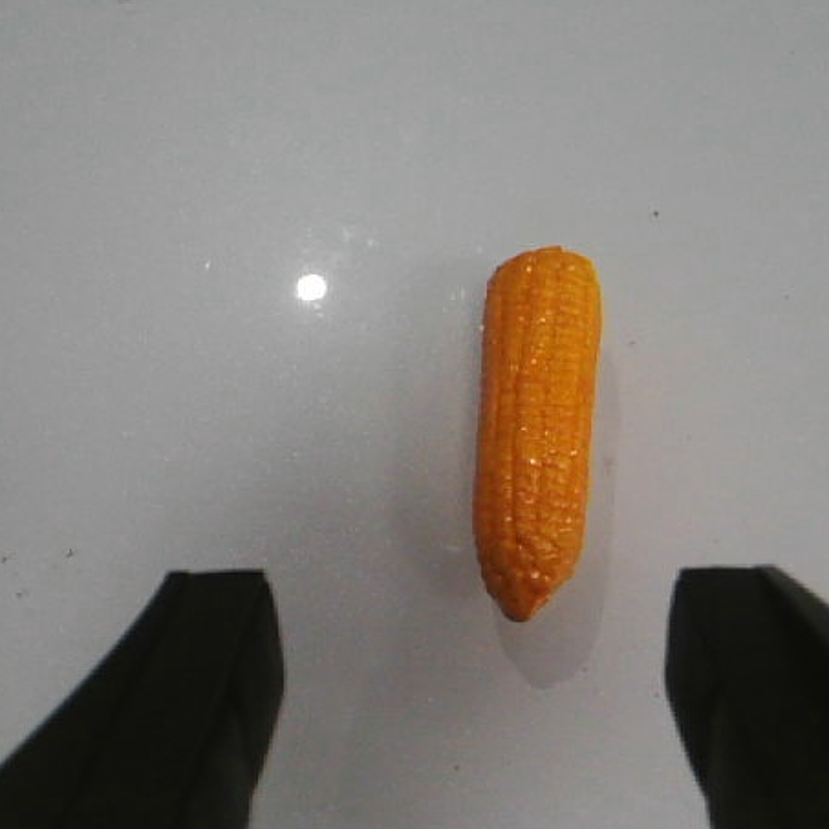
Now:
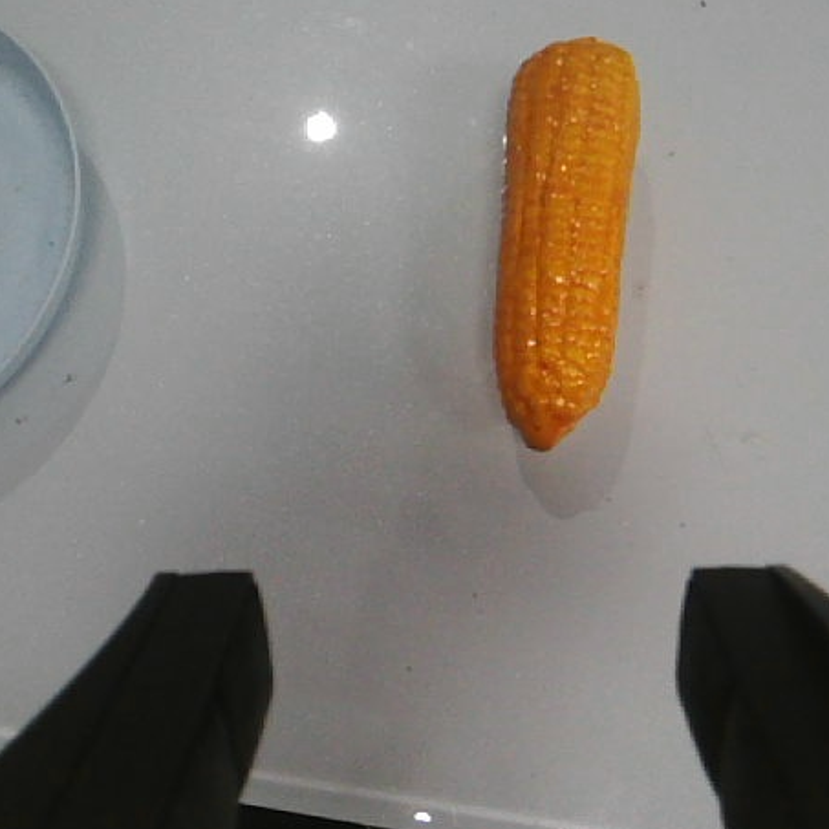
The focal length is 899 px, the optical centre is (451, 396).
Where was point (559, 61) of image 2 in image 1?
[528, 268]
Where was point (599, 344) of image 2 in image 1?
[570, 520]
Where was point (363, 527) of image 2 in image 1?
[347, 699]
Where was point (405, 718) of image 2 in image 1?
out of view
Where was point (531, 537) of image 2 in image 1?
[510, 707]
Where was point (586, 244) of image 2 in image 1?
[556, 428]
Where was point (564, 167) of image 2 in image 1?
[534, 360]
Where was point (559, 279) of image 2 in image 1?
[532, 460]
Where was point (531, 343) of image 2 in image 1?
[507, 519]
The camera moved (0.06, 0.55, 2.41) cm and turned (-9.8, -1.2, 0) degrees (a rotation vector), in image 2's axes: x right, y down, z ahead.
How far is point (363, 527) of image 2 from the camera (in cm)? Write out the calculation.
In image 1: (347, 699)
Lens distortion: small
Corrected for the turn = (347, 699) rotated by (9.8, 1.2, 0) degrees = (370, 535)
Parallax in y = 535 - 527 = 8 px, too small to triangulate
Estimated depth: about 29.8 cm
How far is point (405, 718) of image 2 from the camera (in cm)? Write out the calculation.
In image 1: out of view, so can't triangulate
Estimated depth: about 28.3 cm
